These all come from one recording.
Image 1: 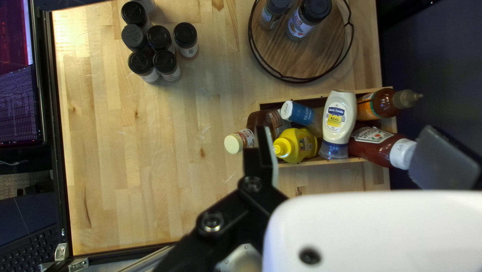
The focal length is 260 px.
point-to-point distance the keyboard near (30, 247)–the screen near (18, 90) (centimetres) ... 45.8
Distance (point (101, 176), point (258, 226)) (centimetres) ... 57.6
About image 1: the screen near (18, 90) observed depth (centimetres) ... 58.9
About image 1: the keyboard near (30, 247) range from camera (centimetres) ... 74.7
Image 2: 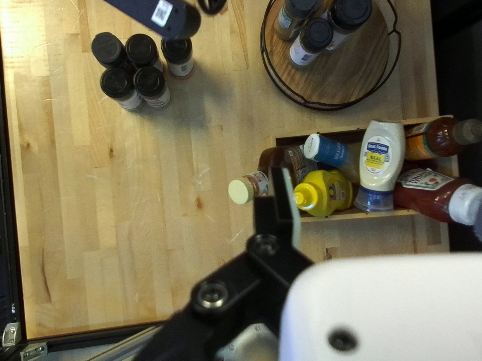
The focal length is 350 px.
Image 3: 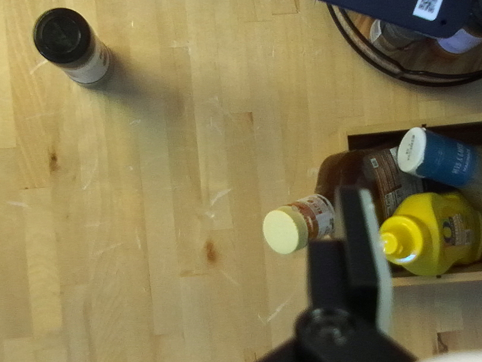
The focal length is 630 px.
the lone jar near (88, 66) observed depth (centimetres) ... 54.2
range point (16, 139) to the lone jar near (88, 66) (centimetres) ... 12.9
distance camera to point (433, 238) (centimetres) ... 51.0
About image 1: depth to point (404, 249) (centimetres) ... 6.8
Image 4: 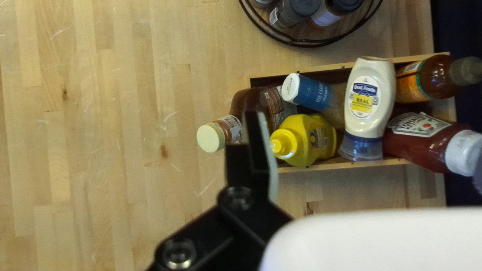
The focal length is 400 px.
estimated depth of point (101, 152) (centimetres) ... 59.7
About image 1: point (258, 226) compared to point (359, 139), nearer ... point (258, 226)
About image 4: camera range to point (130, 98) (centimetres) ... 60.1
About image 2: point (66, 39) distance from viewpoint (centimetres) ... 59.4
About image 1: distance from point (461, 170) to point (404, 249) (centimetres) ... 8.2
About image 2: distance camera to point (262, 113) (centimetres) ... 62.8
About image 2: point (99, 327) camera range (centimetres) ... 60.7
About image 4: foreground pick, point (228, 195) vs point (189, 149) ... point (228, 195)
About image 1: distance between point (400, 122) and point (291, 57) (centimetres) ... 45.9
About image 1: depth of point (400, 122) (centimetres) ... 82.0
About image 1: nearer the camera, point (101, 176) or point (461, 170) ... point (461, 170)
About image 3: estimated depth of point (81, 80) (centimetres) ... 59.4
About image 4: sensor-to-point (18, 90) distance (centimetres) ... 57.2
